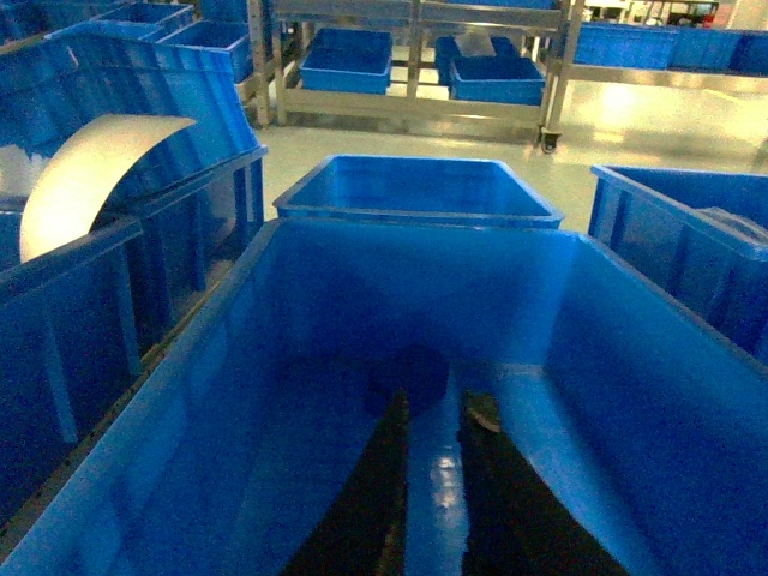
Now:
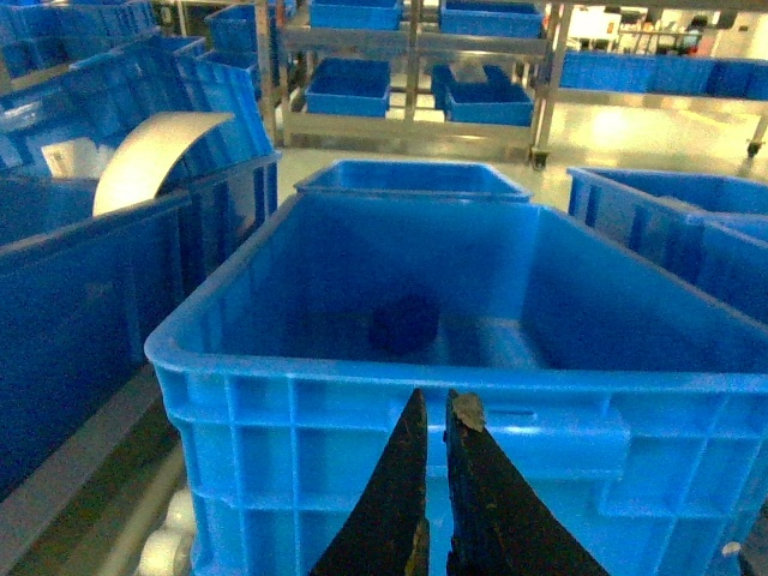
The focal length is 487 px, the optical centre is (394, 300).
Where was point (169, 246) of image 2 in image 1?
[116, 288]
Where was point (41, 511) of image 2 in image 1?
out of view
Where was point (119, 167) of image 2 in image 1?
[49, 188]
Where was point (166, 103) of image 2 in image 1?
[113, 101]
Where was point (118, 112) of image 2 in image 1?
[51, 114]
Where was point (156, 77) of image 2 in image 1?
[98, 69]
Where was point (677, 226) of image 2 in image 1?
[740, 261]
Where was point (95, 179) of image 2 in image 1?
[26, 198]
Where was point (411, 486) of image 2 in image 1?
on the gripper
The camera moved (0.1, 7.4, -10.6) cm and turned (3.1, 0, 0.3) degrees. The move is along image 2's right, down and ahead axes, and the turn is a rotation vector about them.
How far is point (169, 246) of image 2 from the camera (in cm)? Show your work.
Match in image 1: (116, 288)
Lens distortion: small
Corrected for the turn = (116, 288) rotated by (-3.1, 0, -0.3) degrees = (116, 316)
Shift in y = 316 − 246 = 70 px
Pixels from centre = 316 − 300 = 16 px
Depth = (focal length × move down − pixels from centre × move ahead) ÷ shift = (487 × 7.4 − 16 × (-10.6)) ÷ 70 = (3603.8 − (-169.6)) ÷ 70 = 3773.4 ÷ 70 = 53.9 cm
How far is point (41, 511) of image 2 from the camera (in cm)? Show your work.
Match in image 1: out of view, so can't triangulate
Estimated depth ≈ 30.1 cm
